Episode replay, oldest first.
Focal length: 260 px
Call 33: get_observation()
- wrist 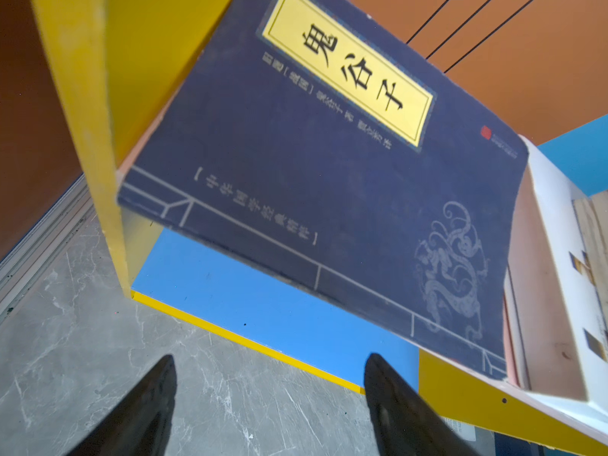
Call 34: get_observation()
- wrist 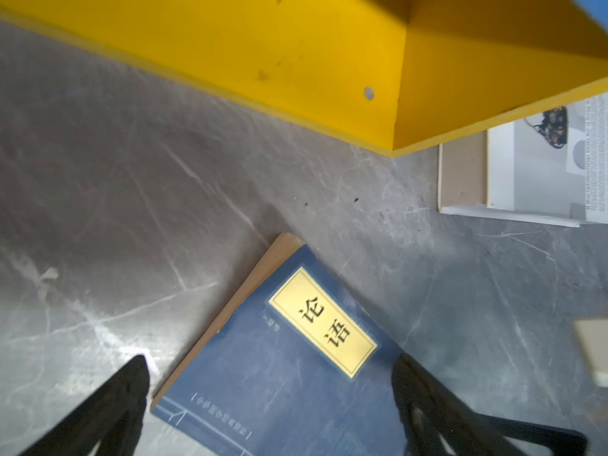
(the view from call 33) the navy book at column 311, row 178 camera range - 10.0 centimetres
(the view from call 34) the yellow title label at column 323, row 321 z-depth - 19.2 centimetres
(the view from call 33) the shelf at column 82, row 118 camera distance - 5.5 centimetres
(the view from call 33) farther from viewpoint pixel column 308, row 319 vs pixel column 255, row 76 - pixel column 308, row 319
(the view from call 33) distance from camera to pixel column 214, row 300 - 33.0 centimetres
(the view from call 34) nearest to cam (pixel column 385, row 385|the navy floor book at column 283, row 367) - the navy floor book at column 283, row 367
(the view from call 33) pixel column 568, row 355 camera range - 14.8 centimetres
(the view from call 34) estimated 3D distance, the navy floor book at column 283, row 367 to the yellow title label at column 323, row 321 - 4.1 centimetres
